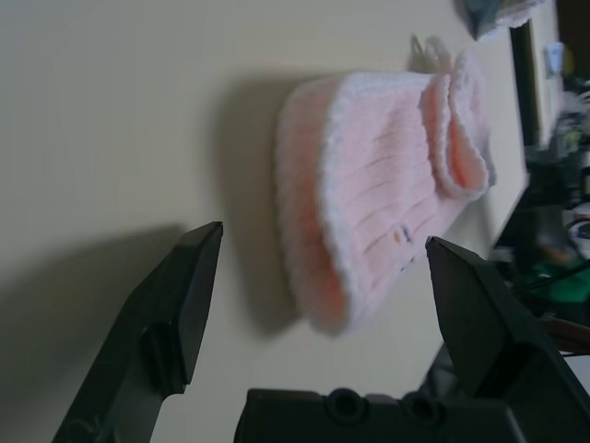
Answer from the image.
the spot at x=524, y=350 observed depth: 8 cm
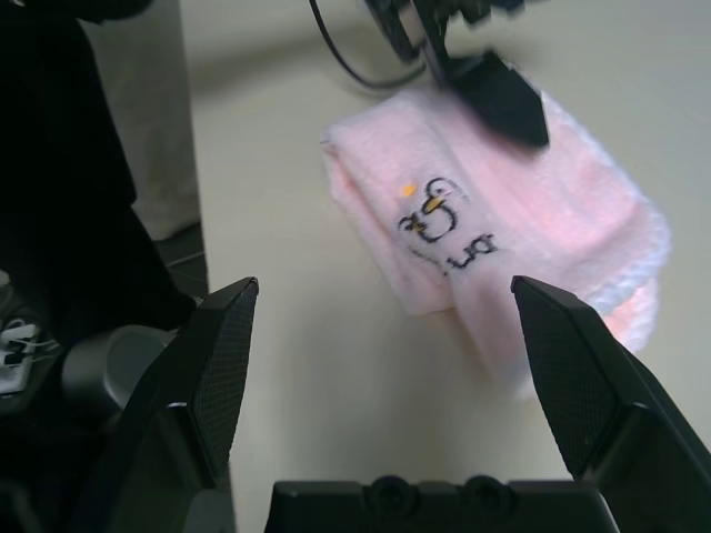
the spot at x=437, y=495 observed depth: 6 cm
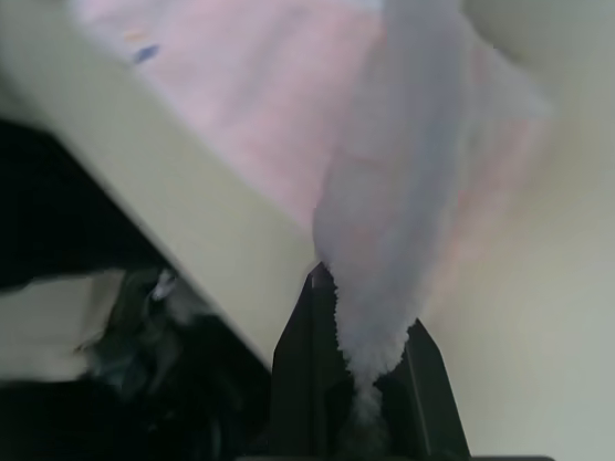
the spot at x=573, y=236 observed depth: 19 cm
